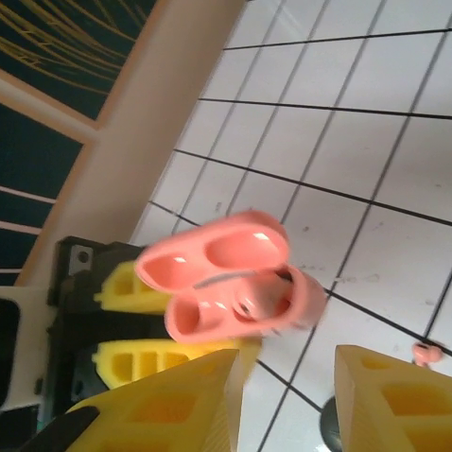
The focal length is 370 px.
(1) Gripper pointing at the case at (228,277) with under 1 cm of offset from its axis? Answer in JSON.
Solution: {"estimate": false}
(2) From the tips of the fingers, how far forward along the approach axis is the pink earbud at (426,353)? Use centimetres. Answer in JSON.
Solution: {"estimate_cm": 15.2}
